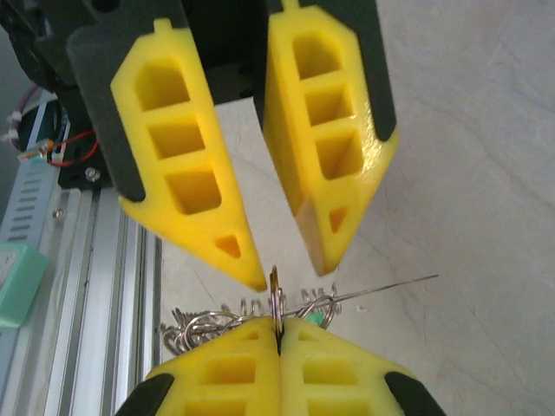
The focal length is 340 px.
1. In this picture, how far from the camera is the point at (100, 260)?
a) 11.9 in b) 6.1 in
a
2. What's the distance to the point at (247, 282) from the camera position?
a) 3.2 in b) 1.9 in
a
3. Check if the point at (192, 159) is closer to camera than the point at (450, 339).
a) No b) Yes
b
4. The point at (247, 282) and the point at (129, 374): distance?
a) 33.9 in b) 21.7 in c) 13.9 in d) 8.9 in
d
